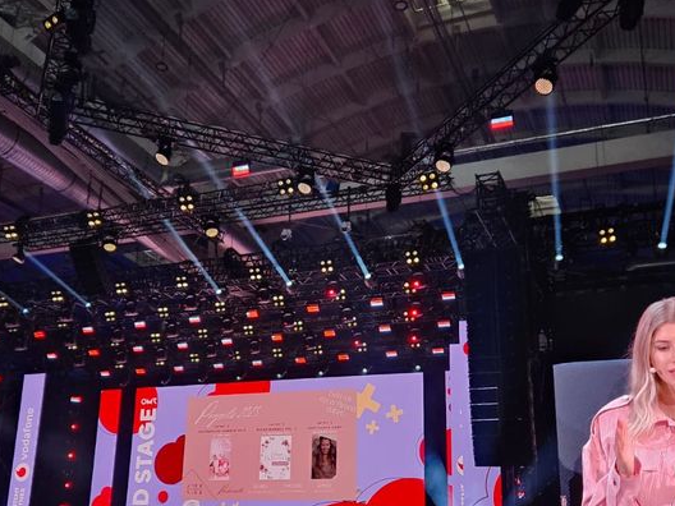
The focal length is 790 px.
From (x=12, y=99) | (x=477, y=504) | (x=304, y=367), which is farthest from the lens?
(x=304, y=367)

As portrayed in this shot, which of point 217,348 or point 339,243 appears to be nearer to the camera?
point 339,243

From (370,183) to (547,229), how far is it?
114 inches

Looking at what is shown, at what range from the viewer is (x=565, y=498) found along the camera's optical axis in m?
11.9

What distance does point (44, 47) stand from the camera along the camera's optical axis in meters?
11.1

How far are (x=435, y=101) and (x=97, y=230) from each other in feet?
19.3

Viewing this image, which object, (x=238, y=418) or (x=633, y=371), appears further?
(x=238, y=418)

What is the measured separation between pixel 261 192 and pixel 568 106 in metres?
5.15

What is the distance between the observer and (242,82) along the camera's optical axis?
12.3m

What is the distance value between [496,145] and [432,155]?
158 centimetres

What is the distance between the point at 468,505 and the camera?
14.5 m

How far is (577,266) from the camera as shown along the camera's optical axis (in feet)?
49.4

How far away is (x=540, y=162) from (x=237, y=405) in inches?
329

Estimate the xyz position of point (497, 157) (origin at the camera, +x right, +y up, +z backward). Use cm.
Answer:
(252, 148, -1278)

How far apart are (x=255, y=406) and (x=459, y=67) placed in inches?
329

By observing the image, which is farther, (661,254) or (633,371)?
(661,254)

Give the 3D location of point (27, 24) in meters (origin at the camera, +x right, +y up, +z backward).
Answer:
(-4.14, 3.02, -10.61)

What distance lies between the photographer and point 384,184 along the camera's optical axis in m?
11.3

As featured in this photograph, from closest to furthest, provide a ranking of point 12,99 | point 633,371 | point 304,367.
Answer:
point 12,99 < point 633,371 < point 304,367

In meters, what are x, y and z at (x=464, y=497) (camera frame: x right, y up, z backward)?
(2.38, -4.60, -14.55)

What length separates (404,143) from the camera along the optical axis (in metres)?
11.5

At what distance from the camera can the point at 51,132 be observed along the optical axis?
863cm

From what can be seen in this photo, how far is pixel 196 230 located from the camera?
12815 mm
